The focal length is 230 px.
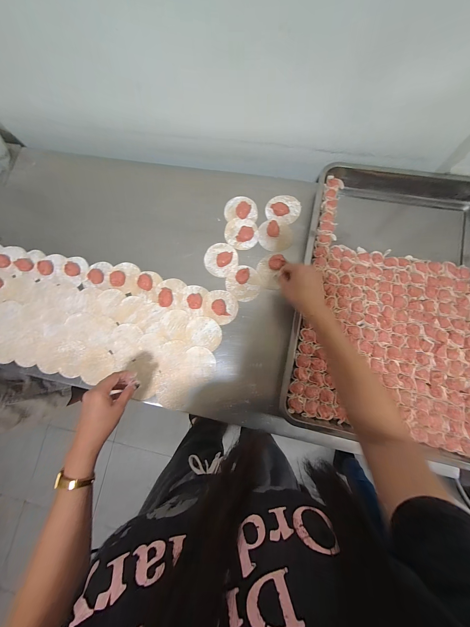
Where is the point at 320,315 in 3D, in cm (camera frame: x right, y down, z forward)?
(13.7, 0.3, 37.4)

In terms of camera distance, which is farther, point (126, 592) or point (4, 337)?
point (4, 337)

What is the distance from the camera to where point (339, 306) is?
50.3 centimetres

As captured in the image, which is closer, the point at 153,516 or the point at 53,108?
the point at 153,516

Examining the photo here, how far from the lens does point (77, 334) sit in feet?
1.856

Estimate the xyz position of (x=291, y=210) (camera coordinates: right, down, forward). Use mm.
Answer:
(141, -257, 582)

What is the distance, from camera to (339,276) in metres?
0.513

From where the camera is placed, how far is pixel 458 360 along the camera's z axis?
46.1 cm

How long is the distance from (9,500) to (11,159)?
184.9 cm

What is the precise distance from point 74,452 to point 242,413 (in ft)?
0.996

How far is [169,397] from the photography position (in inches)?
20.69

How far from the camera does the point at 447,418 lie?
0.444 metres

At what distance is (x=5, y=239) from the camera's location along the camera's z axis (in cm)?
63.1

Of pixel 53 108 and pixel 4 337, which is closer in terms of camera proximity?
pixel 4 337

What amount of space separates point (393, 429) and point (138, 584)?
309 millimetres

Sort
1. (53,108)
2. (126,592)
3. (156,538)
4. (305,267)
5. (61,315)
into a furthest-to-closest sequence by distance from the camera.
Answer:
(53,108)
(61,315)
(305,267)
(156,538)
(126,592)

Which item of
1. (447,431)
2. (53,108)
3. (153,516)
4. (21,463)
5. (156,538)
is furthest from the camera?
(21,463)

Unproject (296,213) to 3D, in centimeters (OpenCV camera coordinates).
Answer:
(15.3, -24.9, 57.9)

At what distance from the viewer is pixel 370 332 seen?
0.488 metres

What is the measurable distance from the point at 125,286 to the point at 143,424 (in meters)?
0.894

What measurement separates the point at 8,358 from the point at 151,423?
0.789 metres

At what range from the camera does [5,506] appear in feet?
4.527

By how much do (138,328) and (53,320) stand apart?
0.726 feet
